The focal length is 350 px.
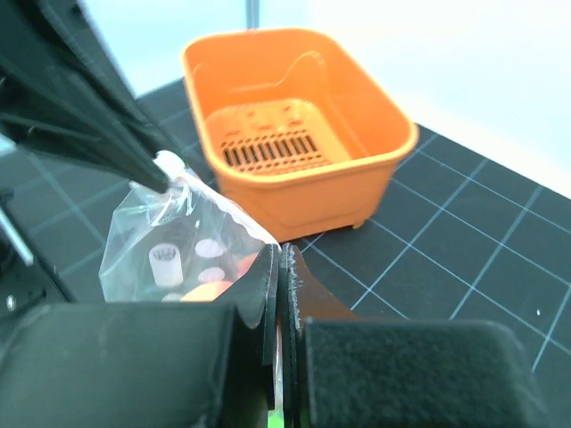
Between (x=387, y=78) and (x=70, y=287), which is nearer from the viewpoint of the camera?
(x=70, y=287)

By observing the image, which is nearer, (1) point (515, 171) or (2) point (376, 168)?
(2) point (376, 168)

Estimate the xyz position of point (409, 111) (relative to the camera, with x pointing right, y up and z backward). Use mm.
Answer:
(275, 228, -777)

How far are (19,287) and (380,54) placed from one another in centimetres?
77.2

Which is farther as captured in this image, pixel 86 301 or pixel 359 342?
pixel 86 301

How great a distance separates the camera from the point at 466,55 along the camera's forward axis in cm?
63.8

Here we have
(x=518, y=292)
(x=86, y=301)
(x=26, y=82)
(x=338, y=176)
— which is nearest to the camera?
(x=26, y=82)

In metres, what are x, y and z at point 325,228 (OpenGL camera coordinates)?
(0.056, -0.022, -0.509)

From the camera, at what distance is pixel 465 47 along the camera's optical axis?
0.632 metres

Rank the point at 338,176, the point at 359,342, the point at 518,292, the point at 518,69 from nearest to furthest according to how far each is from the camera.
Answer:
1. the point at 359,342
2. the point at 338,176
3. the point at 518,292
4. the point at 518,69

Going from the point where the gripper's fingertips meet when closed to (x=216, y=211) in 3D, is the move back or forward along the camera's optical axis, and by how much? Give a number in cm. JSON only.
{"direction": "forward", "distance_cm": 3.0}

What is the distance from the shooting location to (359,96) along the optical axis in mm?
569

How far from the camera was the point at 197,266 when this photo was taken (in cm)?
20.1

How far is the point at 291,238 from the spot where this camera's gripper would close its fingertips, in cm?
35.2

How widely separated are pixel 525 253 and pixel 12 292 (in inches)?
28.89

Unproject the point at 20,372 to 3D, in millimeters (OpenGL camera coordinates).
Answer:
(-23, -14, -30)

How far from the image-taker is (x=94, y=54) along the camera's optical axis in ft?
0.500

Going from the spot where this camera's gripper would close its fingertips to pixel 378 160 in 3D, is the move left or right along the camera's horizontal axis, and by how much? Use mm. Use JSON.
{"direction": "right", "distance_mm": 110}

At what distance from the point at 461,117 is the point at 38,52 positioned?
73.5 centimetres

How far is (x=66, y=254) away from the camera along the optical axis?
0.501 m

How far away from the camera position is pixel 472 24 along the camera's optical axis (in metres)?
0.606

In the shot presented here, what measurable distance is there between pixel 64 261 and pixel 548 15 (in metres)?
0.810

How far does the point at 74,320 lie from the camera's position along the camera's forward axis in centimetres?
3.3

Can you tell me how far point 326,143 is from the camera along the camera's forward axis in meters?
0.658

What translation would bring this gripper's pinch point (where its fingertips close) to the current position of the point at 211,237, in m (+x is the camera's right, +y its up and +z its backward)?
(-0.038, 0.005, -0.040)

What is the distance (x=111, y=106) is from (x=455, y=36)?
67.2 centimetres

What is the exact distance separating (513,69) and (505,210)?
0.808 ft
